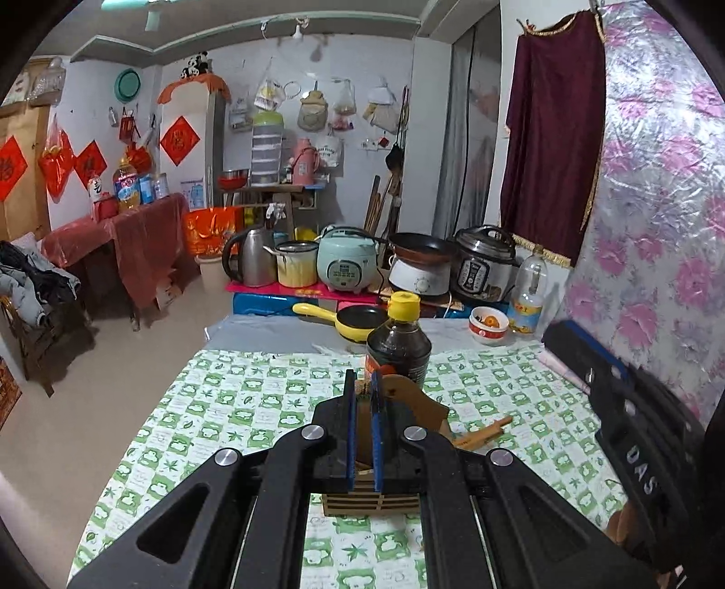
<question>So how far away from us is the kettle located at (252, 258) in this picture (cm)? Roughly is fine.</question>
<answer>96 cm.</answer>
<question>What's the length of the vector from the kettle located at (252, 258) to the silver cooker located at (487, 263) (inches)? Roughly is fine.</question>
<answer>33 in.</answer>
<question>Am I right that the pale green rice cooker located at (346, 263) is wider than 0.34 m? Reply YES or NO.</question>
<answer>NO.</answer>
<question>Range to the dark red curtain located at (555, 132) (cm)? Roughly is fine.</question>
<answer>66 cm.</answer>
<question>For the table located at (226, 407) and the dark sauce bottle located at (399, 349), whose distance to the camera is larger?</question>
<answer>The table.</answer>
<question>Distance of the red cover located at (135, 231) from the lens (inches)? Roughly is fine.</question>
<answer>45 in.</answer>
